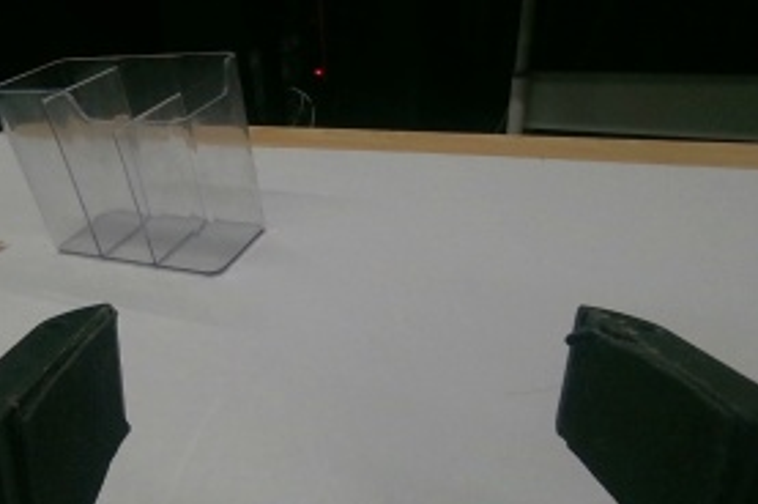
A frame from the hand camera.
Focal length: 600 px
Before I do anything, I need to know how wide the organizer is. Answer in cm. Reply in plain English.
The width of the organizer is 13 centimeters.
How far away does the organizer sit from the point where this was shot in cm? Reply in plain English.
The organizer lies at roughly 28 centimeters from the camera.
